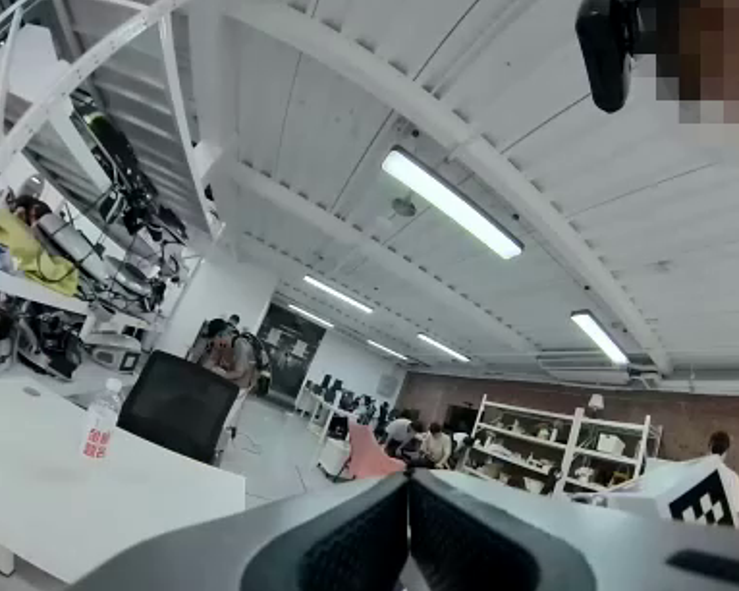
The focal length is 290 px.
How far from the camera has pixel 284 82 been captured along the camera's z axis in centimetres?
199.7

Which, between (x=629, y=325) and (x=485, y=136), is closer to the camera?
(x=485, y=136)

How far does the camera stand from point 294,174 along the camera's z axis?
3.076 metres

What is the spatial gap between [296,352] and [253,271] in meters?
1.775

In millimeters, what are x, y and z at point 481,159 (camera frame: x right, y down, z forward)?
(696, -888, 1707)

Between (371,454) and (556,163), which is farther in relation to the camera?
(371,454)

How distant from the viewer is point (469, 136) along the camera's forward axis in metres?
1.695

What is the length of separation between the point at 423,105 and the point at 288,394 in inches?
189.49

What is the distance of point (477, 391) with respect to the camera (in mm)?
4846

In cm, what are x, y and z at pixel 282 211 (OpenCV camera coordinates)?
(-117.4, -114.1, 385.3)

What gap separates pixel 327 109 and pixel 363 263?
2.302 meters

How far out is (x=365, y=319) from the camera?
5.159 metres

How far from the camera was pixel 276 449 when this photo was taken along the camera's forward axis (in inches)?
147.80

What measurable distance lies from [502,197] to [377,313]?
122.83 inches

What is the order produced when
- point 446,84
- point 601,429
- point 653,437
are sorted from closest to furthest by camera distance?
1. point 446,84
2. point 653,437
3. point 601,429

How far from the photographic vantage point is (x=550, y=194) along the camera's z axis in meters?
1.861

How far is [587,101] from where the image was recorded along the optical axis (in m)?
1.204

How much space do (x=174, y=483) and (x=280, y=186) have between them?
326.6cm

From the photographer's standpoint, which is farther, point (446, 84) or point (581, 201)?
point (581, 201)

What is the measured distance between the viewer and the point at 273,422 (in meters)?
4.719

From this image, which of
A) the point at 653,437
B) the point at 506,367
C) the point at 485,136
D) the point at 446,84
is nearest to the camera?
the point at 446,84

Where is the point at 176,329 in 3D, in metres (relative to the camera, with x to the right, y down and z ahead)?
(-3.590, 0.552, 4.906)

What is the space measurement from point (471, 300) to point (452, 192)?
7.776 ft
